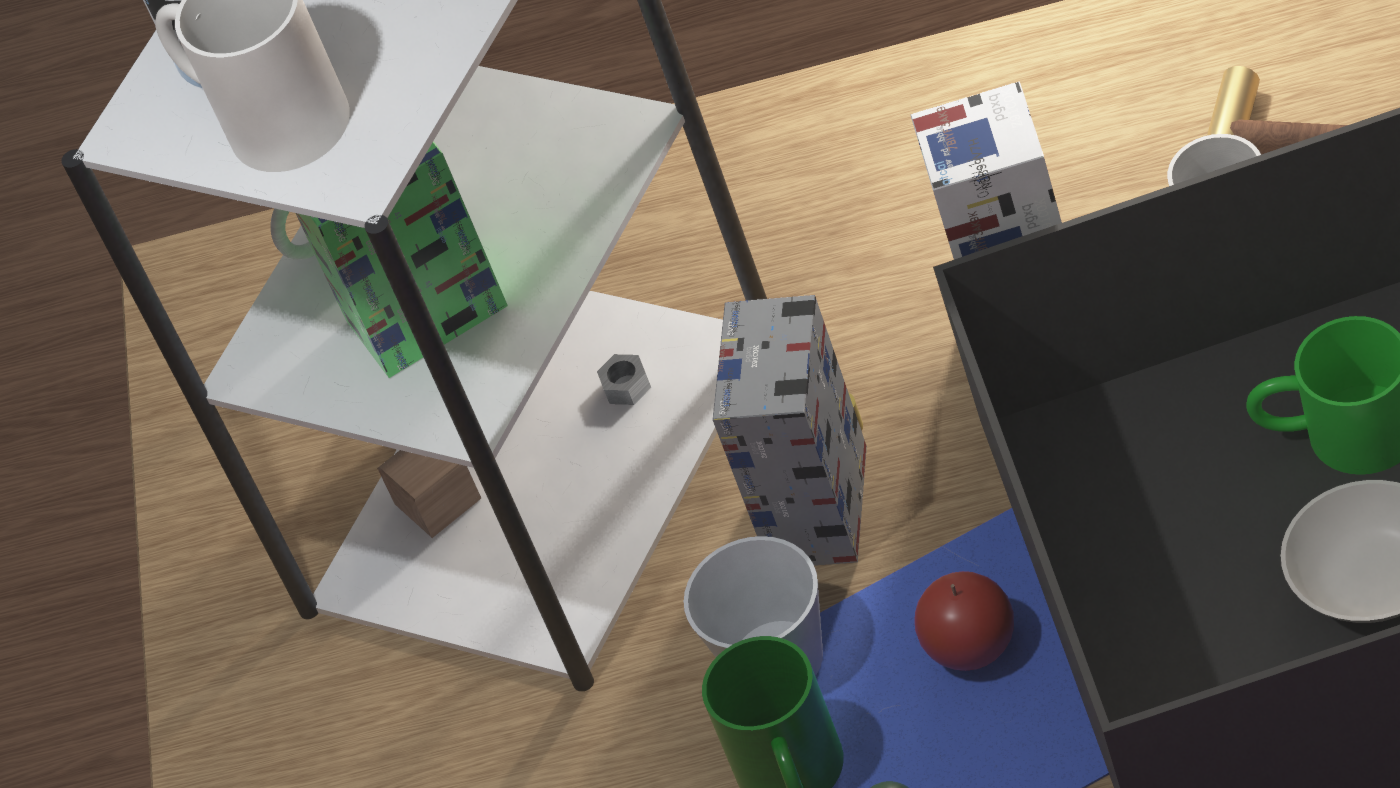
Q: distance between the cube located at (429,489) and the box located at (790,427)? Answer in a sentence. Taking depth into account, the cube located at (429,489) and the box located at (790,427) are 0.31 metres apart.
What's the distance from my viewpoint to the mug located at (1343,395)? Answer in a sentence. Along the camera's viewing axis, the mug located at (1343,395) is 3.04 metres out.
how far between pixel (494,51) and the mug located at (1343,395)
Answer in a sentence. A straight line from pixel (494,51) to the mug located at (1343,395) would be 1.77 metres long.
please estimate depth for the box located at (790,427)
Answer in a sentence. Along the camera's viewing axis, the box located at (790,427) is 2.94 metres out.
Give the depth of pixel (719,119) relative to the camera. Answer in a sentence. Measured from the camera, pixel (719,119) is 3.35 metres away.
